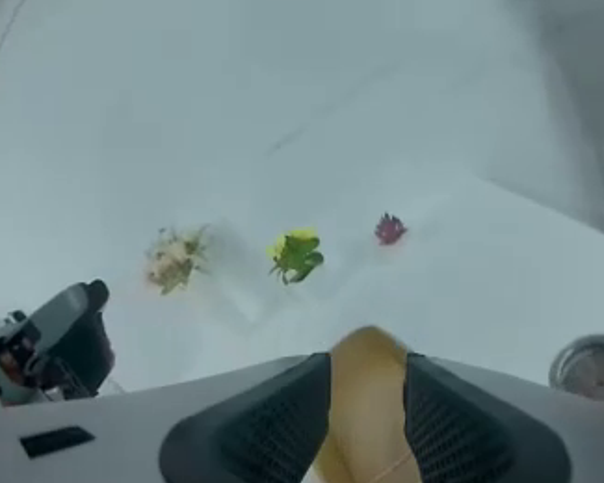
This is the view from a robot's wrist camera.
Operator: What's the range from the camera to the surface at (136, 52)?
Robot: 608 mm
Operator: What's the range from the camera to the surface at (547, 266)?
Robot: 225 mm
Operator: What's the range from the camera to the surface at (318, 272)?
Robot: 641 mm
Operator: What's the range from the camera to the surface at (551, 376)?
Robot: 149 mm
